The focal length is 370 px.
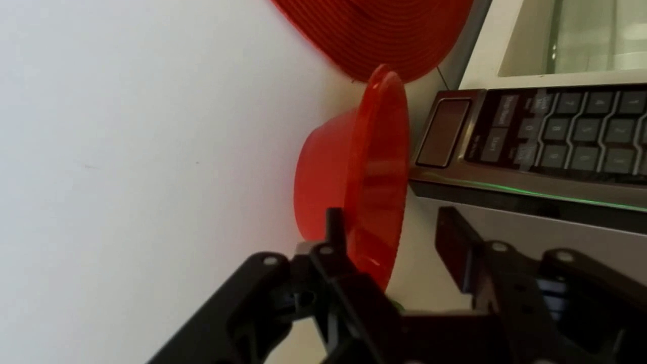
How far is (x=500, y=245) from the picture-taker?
128 mm

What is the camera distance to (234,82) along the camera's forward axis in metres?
0.204

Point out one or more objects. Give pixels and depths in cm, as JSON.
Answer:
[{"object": "red bowl", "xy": [329, 172], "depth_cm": 19.7}, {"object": "round red mat", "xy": [384, 31], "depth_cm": 28.9}]

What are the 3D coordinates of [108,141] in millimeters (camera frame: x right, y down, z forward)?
(-96, -19, 164)

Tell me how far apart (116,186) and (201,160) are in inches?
1.69

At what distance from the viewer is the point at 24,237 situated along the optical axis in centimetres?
14.8

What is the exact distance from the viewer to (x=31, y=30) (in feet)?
0.461

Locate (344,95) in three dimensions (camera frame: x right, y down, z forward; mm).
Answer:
(13, -65, 269)

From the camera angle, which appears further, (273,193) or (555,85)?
(555,85)

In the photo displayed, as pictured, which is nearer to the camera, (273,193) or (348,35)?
(273,193)

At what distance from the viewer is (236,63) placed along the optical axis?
0.203 meters

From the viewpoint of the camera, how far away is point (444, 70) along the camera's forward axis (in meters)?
0.376

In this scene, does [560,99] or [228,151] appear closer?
[228,151]

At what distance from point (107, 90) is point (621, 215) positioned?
278 mm

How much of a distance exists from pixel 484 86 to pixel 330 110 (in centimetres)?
16.1

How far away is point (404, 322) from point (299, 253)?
0.186ft

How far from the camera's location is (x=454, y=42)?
378 mm

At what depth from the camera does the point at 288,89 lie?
0.760 ft
